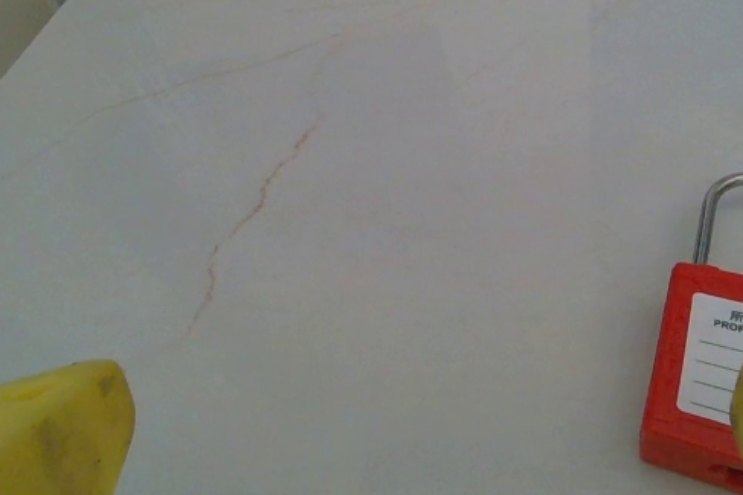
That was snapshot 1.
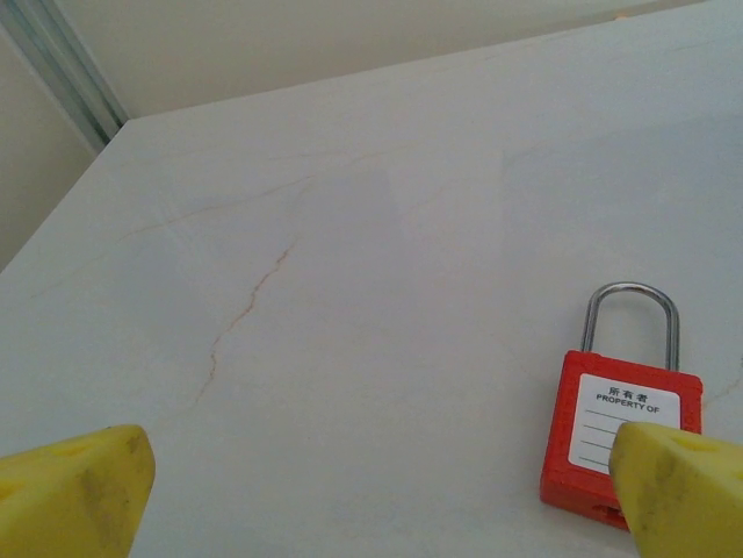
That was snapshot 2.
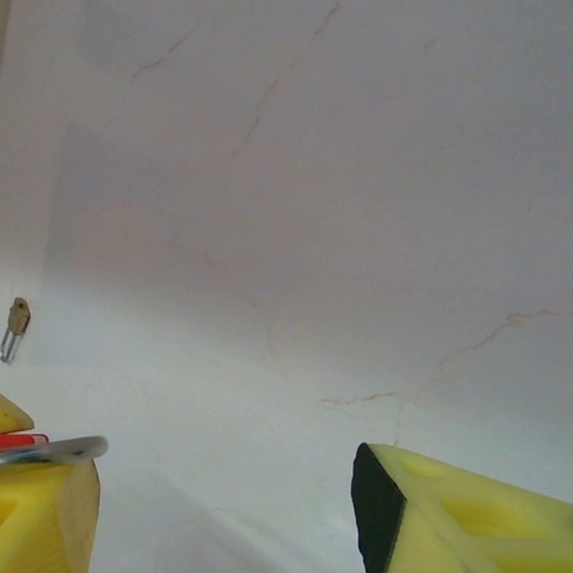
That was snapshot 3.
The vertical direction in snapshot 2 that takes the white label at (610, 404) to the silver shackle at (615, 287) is up.
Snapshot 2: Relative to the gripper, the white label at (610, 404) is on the right.
